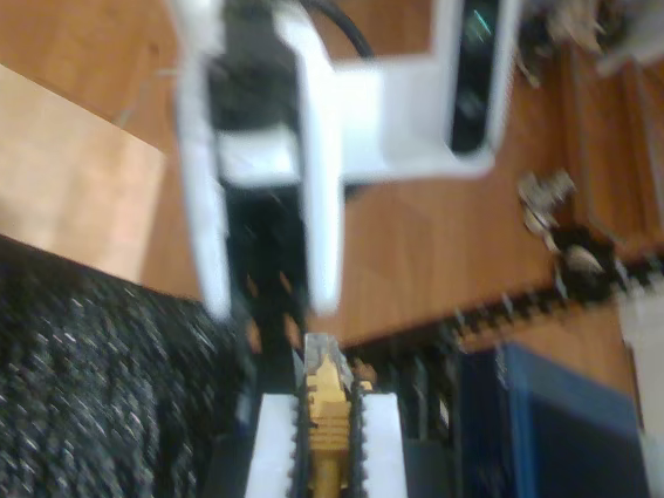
> Given 300 mm, is the spot at pixel (20, 148) nearer the camera than that? Yes or no?
no
> Give the depth of the spot at pixel (483, 315) relative to the camera.
about 580 mm
> Camera-to-spot at pixel (457, 272) range?
about 2877 mm
> depth from camera for the spot at pixel (614, 422)
about 626 mm
> distance camera the spot at pixel (41, 257)
about 517 mm
> 1000 mm: is the spot at pixel (93, 89) farther than that from the camera? Yes or no?
yes
> Tell me the distance from the viewpoint to the spot at pixel (583, 393).
about 601 mm
